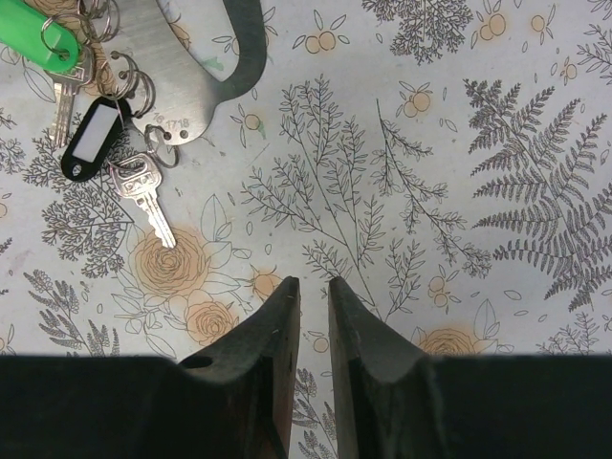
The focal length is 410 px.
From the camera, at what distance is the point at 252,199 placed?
0.228m

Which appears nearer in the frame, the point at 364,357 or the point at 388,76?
the point at 364,357

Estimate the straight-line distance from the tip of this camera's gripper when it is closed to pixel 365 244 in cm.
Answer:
9.4

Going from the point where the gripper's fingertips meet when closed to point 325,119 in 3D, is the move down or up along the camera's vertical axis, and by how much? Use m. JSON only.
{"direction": "up", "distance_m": 0.080}

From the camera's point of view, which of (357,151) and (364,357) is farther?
(357,151)

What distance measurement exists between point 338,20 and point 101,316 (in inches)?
8.12

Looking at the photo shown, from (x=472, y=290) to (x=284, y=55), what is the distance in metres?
0.172

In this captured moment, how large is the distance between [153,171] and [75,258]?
0.064 meters

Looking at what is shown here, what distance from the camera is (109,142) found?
21.2cm

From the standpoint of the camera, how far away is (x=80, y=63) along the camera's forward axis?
0.211 meters

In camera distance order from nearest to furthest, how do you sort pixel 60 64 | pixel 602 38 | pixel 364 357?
pixel 364 357, pixel 60 64, pixel 602 38

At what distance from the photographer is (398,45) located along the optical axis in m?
0.224

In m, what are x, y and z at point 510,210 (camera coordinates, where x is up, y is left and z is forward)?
(0.011, -0.121, 0.241)

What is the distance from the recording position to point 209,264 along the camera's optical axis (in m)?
0.231

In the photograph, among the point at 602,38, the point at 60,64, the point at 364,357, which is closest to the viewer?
the point at 364,357

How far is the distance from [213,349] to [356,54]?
0.188 meters

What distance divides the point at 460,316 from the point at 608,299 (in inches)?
3.88

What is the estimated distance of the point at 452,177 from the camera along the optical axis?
0.236 metres

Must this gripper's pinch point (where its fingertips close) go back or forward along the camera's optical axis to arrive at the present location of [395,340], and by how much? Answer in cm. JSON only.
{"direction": "back", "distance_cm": 6.1}

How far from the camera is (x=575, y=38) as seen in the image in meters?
0.231

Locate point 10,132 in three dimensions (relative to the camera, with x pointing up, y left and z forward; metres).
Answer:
(0.050, 0.151, 0.213)

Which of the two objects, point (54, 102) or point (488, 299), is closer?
point (54, 102)

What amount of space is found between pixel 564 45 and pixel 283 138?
0.555 ft

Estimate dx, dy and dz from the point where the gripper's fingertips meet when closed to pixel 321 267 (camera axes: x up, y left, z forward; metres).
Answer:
(-0.002, -0.006, 0.087)

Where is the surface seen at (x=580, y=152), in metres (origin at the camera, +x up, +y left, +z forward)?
(0.046, -0.163, 0.240)

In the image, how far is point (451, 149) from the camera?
0.234 metres

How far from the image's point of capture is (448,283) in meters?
0.244
